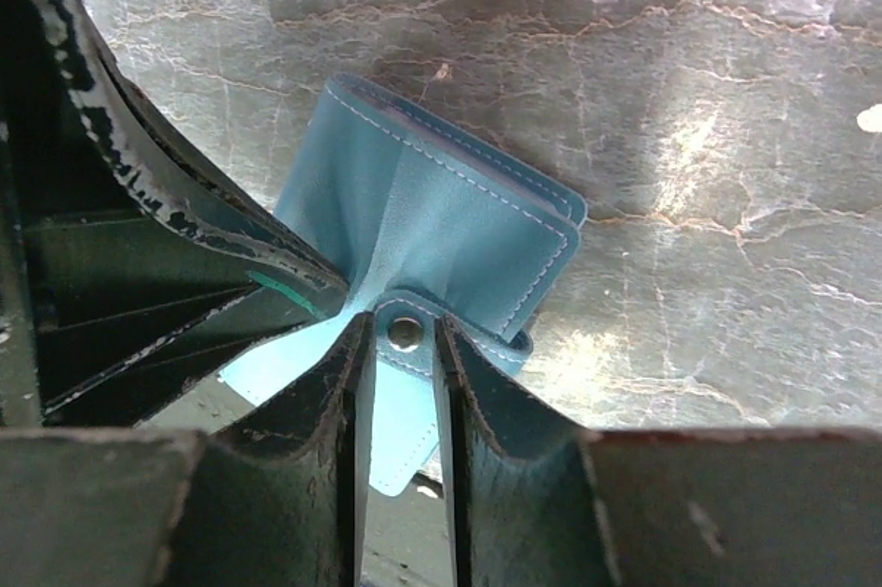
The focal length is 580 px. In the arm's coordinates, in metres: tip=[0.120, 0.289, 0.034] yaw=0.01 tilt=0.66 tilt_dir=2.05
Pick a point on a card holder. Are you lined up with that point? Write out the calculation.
Card holder: pixel (437, 224)
Spot straight below the gripper: (405, 323)
Error right in the picture ≈ 0.008 m
Error up in the picture ≈ 0.027 m
Picture right, in the arm's axes = (cos(yaw), sin(yaw)) = (cos(0.01), sin(0.01)) = (1.000, 0.010)
Picture up, in the arm's axes = (-sin(yaw), cos(yaw)) = (-0.010, 1.000)
Move = error right * picture right + error up * picture up = 0.008 * (1.000, 0.010) + 0.027 * (-0.010, 1.000) = (0.008, 0.027) m
Target = tip + move = (0.120, 0.289) + (0.008, 0.027) = (0.128, 0.316) m
Length of the move = sqrt(0.008^2 + 0.027^2) = 0.028 m
Lined up (within 0.02 m)? 0.028 >= 0.02, so no
